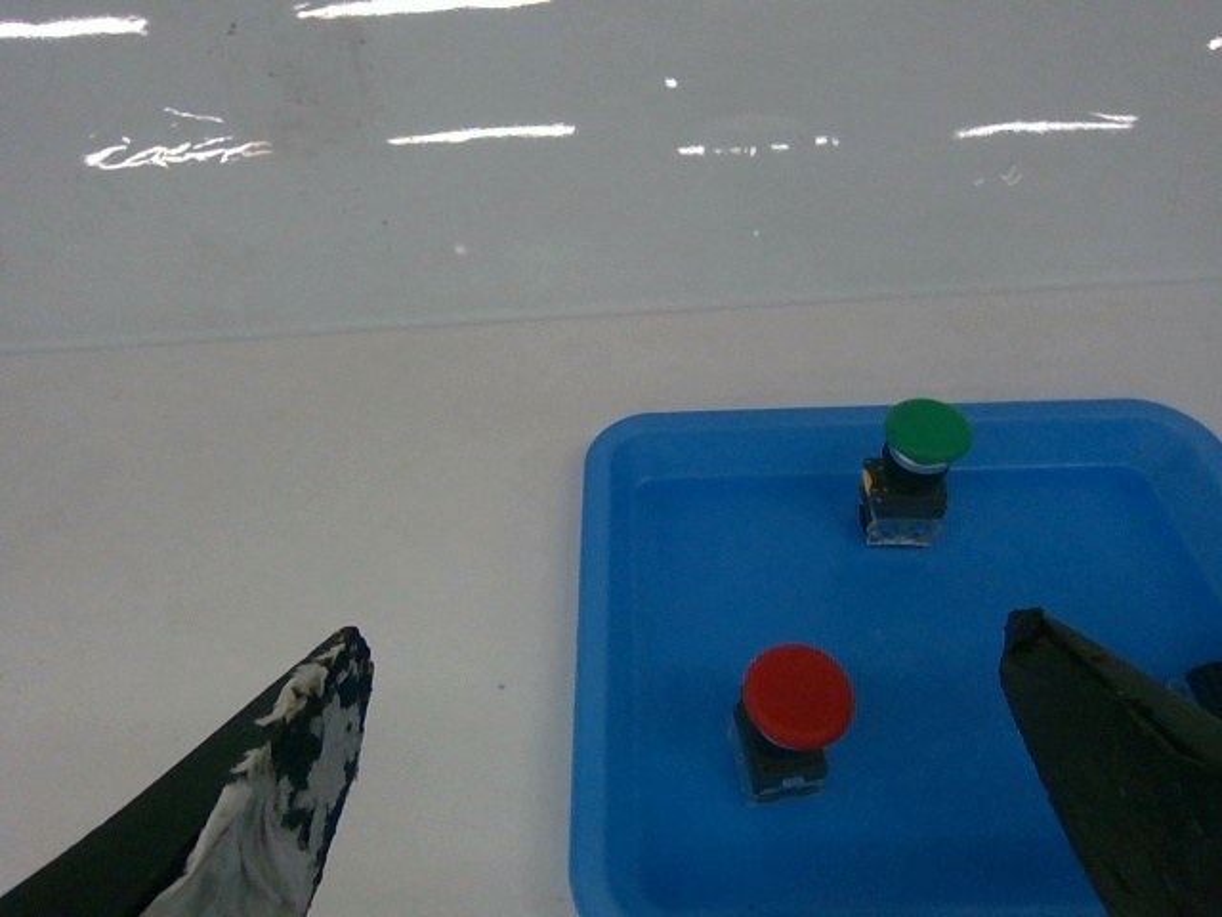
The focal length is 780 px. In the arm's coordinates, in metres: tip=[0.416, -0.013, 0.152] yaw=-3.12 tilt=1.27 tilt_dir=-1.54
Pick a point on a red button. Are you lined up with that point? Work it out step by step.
Red button: pixel (795, 700)
Where the gripper would land if lowered straight down: below the image
Offset right in the image ≈ 0.042 m
Offset up in the image ≈ 0.071 m
Image right, in the arm's axes = (cos(yaw), sin(yaw)) = (cos(-3.12), sin(-3.12)) = (-1.000, -0.022)
Image up, in the arm's axes = (-sin(yaw), cos(yaw)) = (0.022, -1.000)
Move = offset right · image right + offset up · image up = 0.042 · (-1.000, -0.022) + 0.071 · (0.022, -1.000) = (-0.040, -0.072) m
New position = tip + move = (0.416, -0.013) + (-0.040, -0.072) = (0.376, -0.085) m
Length of the move = √((-0.040)² + (-0.072)²) = 0.082 m
Lined up (within 0.02 m)? 0.082 ≥ 0.02, so no
